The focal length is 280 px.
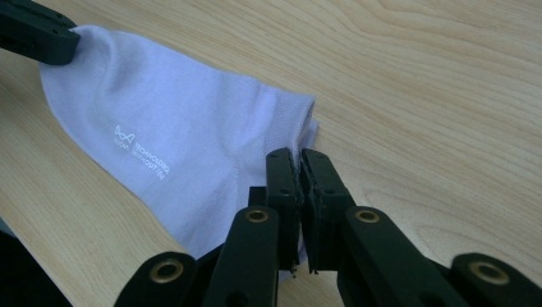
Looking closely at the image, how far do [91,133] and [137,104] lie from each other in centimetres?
3.4

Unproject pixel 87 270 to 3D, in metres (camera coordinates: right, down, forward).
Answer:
(-0.095, 0.061, 0.143)

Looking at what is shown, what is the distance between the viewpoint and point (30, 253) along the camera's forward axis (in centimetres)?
16.7

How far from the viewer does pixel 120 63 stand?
0.158 m

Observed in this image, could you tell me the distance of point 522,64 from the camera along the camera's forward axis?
0.516 ft

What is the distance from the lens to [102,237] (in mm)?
148

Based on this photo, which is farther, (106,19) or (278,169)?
(106,19)

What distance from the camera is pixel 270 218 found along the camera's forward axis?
0.225 ft

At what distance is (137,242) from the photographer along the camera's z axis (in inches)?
5.71

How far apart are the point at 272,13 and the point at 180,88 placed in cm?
8.7

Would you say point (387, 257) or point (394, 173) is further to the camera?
point (394, 173)

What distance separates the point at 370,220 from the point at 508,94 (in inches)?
5.71

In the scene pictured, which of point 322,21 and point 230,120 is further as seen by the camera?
point 322,21

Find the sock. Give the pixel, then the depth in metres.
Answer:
(159, 128), 0.153 metres

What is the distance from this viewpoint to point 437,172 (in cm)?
14.1

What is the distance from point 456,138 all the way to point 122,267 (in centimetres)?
18.7

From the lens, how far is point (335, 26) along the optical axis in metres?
0.183

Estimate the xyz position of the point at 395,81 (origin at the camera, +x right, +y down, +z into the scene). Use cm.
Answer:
(7.3, -4.2, 16.3)
